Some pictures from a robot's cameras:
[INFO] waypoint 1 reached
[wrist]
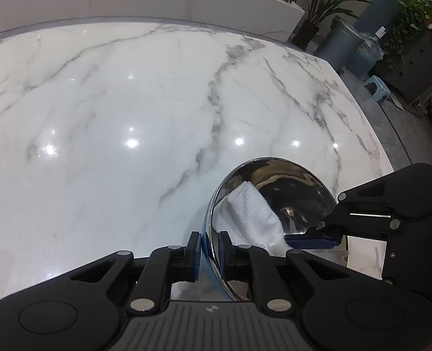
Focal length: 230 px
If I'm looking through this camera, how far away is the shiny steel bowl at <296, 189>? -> Maybe 19.7 cm.
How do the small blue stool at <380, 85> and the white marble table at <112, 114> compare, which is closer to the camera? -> It looks like the white marble table is nearer.
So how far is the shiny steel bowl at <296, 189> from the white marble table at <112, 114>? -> Just about 20.9 cm.
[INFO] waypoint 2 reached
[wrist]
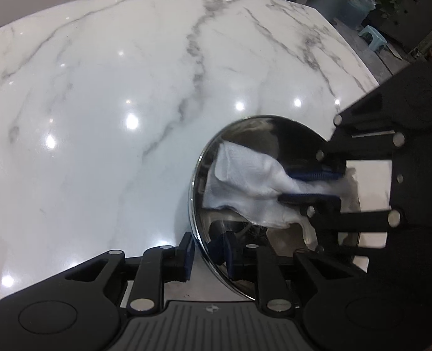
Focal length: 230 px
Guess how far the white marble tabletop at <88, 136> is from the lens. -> 19.2 cm from the camera.
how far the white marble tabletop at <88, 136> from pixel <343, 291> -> That's roughly 22.1 cm.
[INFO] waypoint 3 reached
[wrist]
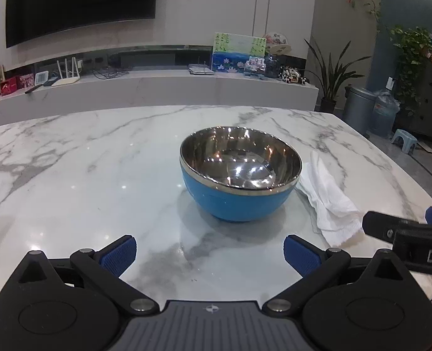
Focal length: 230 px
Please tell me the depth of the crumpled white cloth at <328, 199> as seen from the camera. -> Roughly 28.0 cm from the viewpoint.
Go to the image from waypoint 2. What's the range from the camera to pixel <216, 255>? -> It's roughly 13.6 cm from the lens.
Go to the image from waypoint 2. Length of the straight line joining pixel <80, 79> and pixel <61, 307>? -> Approximately 24.2 cm.
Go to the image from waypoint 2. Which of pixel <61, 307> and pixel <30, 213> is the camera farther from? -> That's pixel <30, 213>.
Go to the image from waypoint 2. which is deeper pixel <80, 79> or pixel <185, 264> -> Pixel <80, 79>, I'd say.
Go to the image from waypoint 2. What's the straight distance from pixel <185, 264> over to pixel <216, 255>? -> Somewhere around 4.0 cm.
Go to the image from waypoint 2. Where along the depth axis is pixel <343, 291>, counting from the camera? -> The camera is 6.0 cm from pixel <343, 291>.
